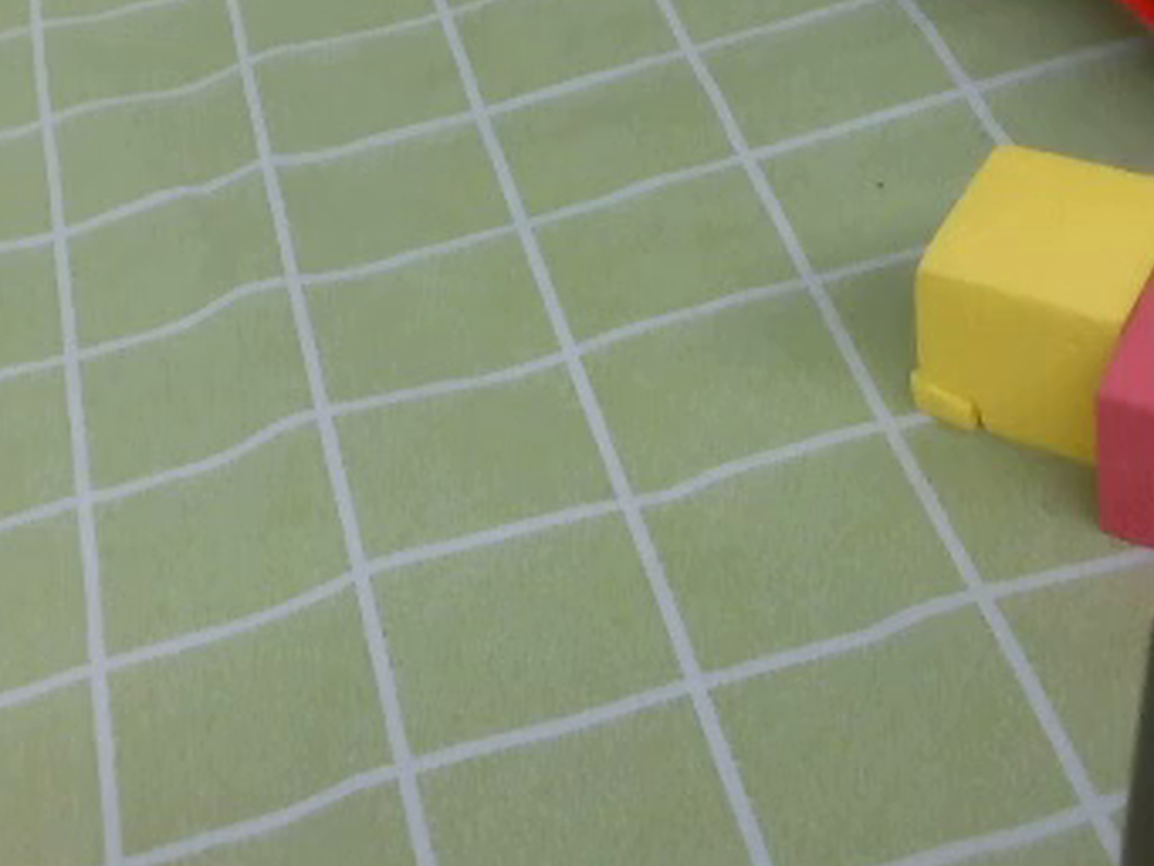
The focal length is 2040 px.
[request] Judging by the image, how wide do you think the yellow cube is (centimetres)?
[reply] 3.4 centimeters
